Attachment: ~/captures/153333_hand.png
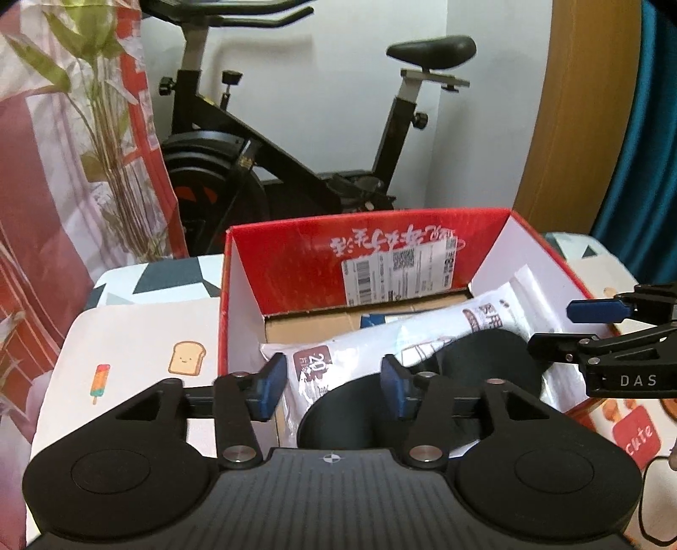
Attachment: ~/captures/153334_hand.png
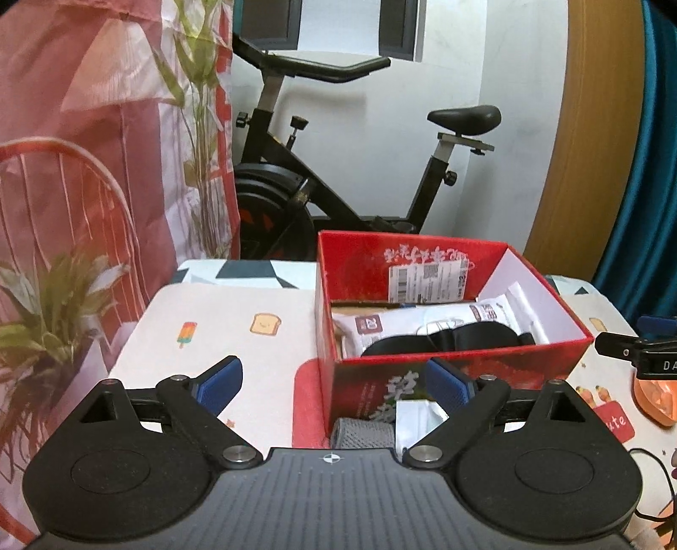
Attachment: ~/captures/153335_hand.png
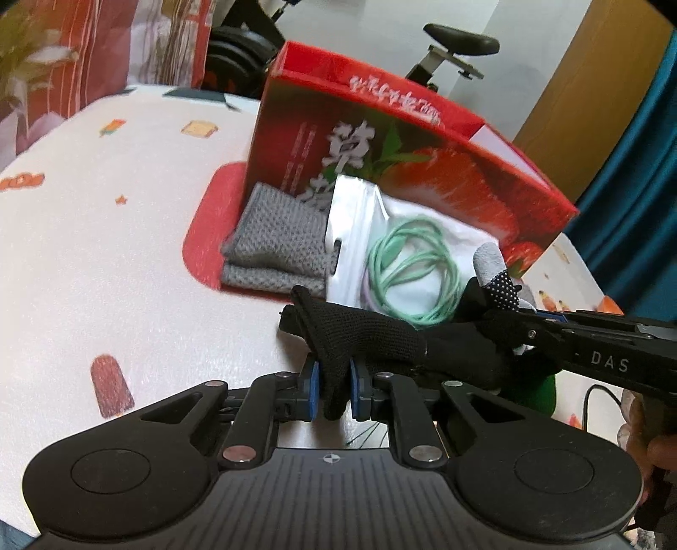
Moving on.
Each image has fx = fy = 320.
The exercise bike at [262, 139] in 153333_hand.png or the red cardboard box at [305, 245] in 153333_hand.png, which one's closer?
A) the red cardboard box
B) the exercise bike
A) the red cardboard box

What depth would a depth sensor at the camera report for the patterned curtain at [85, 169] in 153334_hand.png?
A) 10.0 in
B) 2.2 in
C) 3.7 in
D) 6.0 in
A) 10.0 in

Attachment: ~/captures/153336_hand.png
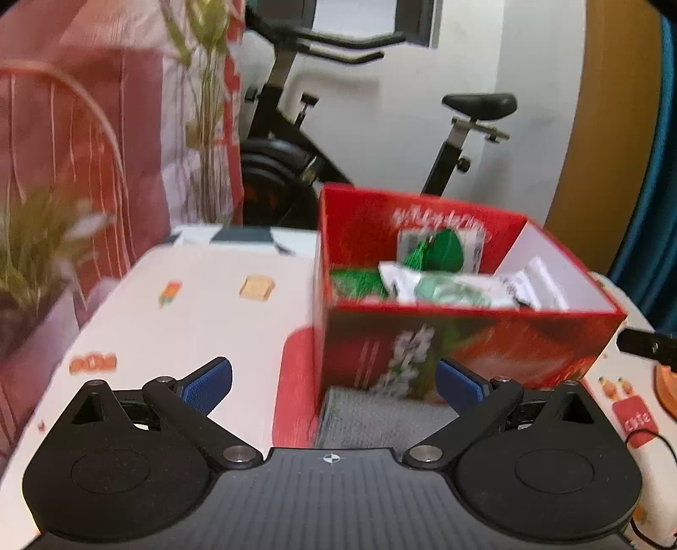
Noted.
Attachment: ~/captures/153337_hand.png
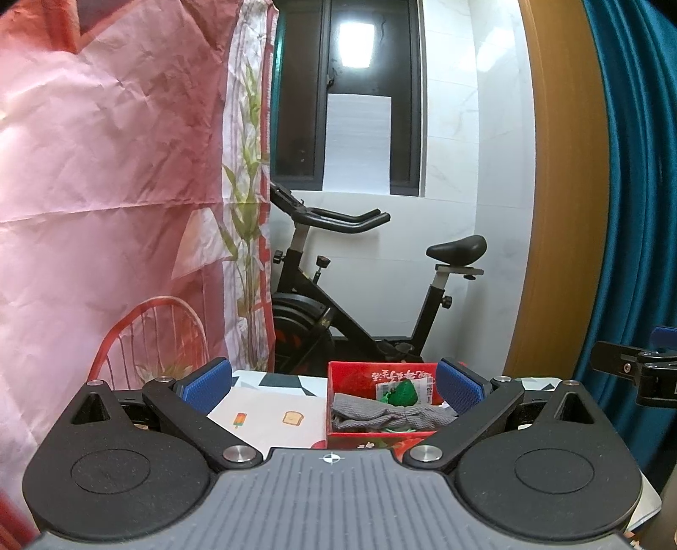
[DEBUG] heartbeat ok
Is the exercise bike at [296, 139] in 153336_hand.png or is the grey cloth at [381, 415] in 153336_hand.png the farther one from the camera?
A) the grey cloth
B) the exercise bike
B) the exercise bike

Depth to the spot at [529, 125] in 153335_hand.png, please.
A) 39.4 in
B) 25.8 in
B) 25.8 in

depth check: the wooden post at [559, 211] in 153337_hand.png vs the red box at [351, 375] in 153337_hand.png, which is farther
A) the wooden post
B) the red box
A) the wooden post

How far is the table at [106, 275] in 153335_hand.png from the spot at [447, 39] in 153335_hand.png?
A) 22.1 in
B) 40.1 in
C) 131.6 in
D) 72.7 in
B) 40.1 in

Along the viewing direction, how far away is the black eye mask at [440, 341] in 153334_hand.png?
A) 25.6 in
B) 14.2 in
B) 14.2 in

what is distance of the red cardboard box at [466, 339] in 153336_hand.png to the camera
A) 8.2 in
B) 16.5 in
A) 8.2 in

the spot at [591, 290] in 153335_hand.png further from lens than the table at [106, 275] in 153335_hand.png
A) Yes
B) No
A) Yes

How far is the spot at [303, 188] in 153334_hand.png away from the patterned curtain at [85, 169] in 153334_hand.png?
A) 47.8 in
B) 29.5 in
B) 29.5 in

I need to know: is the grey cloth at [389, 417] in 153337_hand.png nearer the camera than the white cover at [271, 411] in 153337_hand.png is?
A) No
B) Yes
B) Yes

